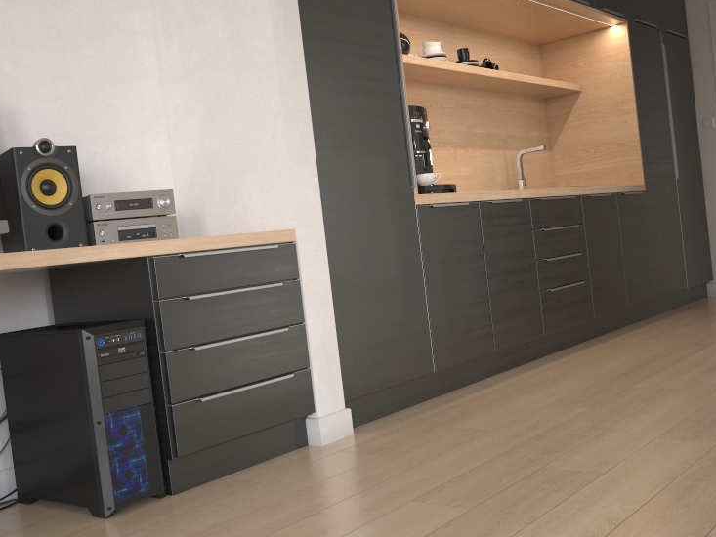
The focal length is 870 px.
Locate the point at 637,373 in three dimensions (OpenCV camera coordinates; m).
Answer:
(1.17, 0.44, 3.70)

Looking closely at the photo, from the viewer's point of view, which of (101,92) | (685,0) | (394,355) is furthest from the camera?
(685,0)

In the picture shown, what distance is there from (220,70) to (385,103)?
27.1 inches

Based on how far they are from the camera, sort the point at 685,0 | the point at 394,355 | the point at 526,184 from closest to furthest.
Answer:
the point at 394,355 < the point at 526,184 < the point at 685,0

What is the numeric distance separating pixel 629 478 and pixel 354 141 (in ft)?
5.27

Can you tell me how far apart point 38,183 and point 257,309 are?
0.78m

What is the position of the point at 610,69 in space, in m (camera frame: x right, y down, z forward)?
(1.61, -1.28, 5.67)

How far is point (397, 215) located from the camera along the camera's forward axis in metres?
3.44

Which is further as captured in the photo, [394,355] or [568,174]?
[568,174]

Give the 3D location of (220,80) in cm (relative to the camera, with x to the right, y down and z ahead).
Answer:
(-50, -68, 312)

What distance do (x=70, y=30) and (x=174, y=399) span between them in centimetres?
140

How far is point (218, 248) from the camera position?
8.76ft

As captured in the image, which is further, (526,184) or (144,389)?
(526,184)

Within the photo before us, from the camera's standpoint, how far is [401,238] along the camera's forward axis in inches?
136

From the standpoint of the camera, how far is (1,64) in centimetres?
278

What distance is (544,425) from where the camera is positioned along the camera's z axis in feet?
9.58

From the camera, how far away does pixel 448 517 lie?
2056 millimetres

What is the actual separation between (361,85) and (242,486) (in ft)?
5.24

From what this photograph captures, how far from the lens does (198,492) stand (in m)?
2.52

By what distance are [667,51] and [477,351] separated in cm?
339

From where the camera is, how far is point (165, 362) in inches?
97.7

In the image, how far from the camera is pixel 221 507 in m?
2.34

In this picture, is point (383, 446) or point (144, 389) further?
point (383, 446)
